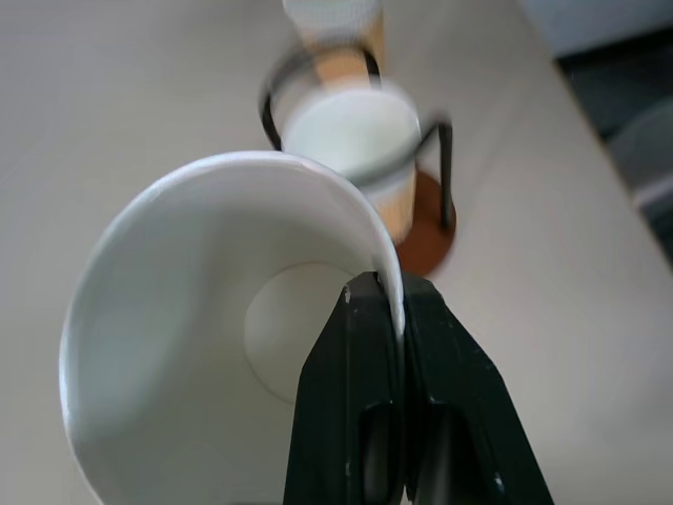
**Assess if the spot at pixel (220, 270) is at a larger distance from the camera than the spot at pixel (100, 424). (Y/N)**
Y

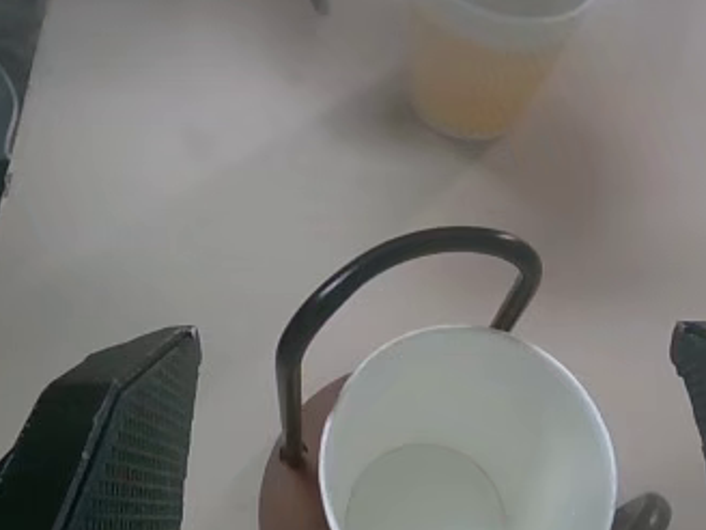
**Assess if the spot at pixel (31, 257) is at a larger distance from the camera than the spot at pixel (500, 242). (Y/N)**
Y

